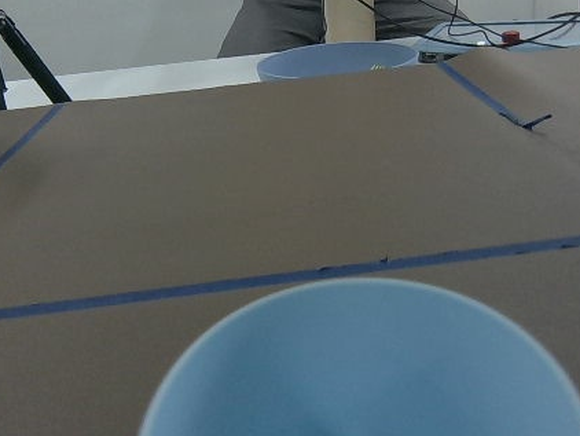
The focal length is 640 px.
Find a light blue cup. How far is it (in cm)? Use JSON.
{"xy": [344, 389], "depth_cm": 13.9}
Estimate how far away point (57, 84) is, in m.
0.876
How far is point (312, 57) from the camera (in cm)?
85.2
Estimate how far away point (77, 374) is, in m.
0.257
